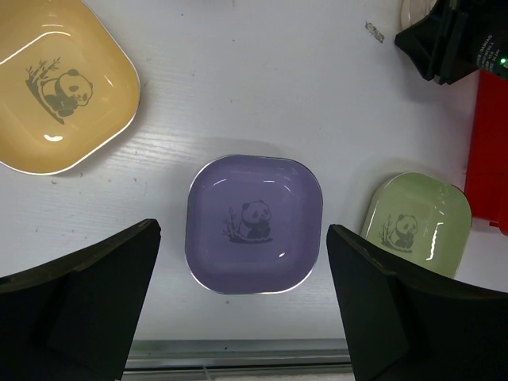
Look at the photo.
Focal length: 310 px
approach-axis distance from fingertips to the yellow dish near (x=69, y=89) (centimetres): 18
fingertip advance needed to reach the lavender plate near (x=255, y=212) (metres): 0.12
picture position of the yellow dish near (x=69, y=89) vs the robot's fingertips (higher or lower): higher
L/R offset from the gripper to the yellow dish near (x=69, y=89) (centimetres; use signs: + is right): -17
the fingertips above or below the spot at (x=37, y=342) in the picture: above
